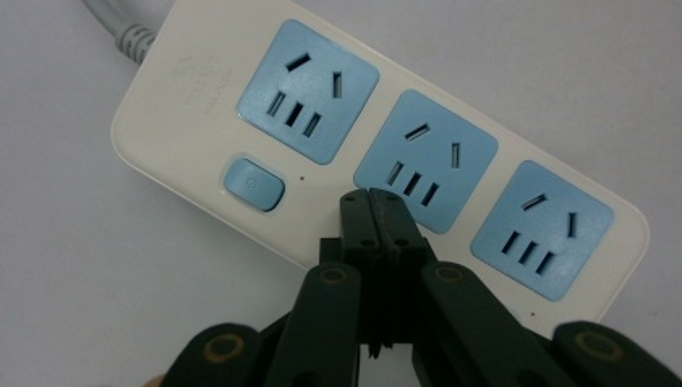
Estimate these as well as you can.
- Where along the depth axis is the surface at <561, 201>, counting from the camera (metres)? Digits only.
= 0.114
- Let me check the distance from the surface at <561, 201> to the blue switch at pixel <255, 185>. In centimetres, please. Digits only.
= 9.9
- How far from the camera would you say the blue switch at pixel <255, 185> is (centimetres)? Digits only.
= 11.2
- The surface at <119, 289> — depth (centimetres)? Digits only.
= 14.3
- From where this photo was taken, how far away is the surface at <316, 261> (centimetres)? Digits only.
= 11.5
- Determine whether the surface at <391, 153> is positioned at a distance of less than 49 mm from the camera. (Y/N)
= N.
